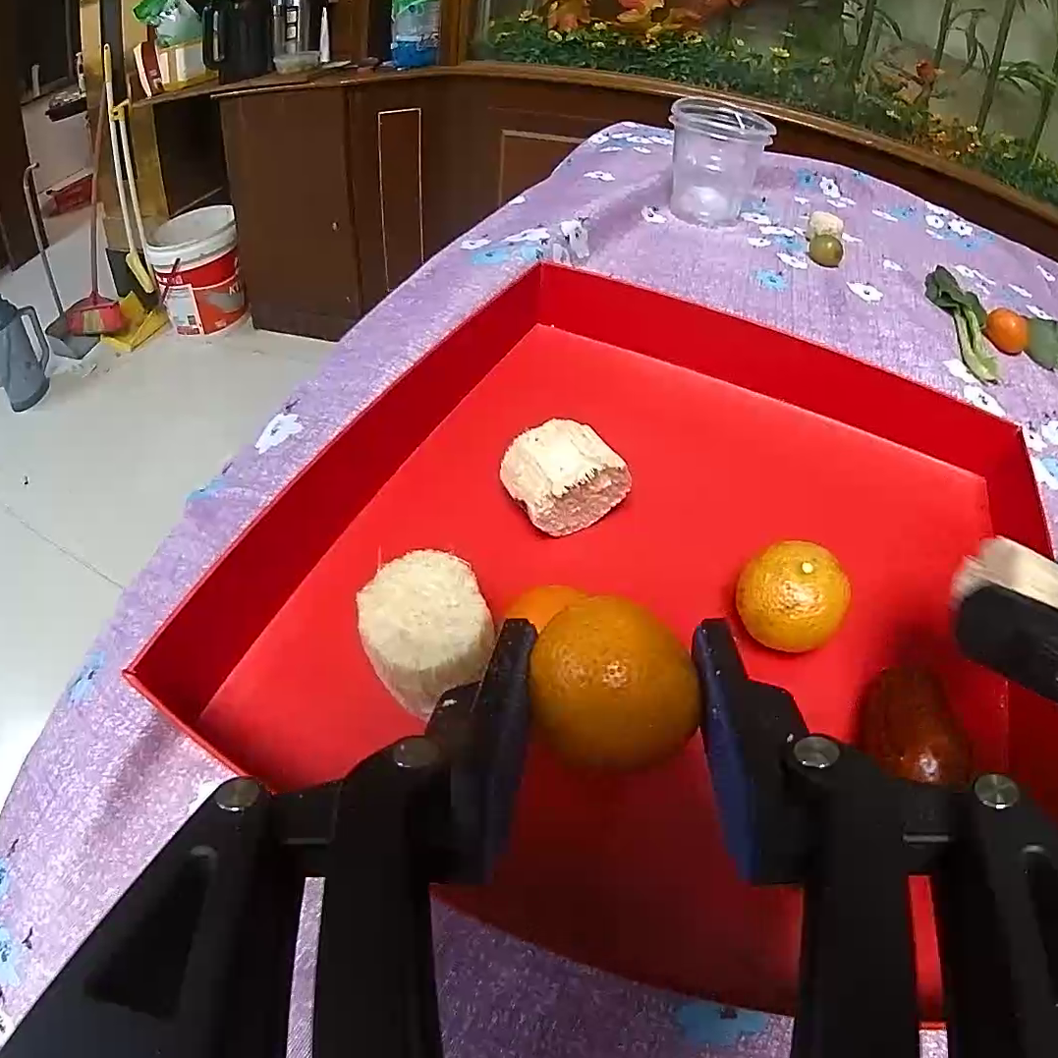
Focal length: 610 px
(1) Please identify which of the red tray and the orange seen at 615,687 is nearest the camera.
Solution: The orange.
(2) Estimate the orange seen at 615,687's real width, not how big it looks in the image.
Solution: 3.0 cm.
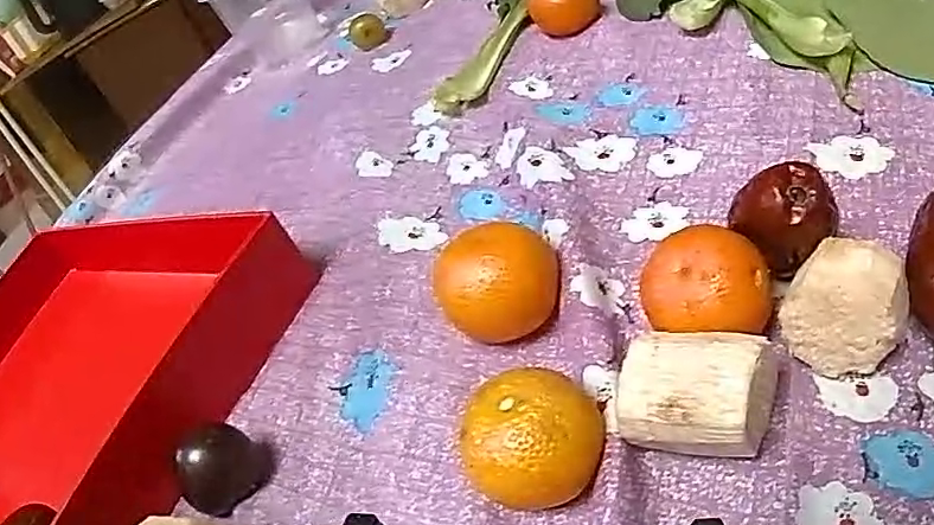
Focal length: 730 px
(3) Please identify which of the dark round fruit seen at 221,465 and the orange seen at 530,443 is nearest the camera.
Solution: The orange.
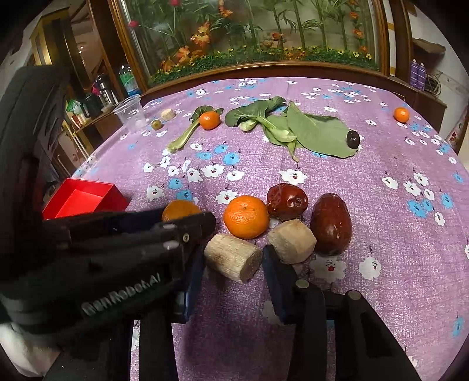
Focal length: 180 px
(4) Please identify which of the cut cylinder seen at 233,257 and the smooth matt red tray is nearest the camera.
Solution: The cut cylinder.
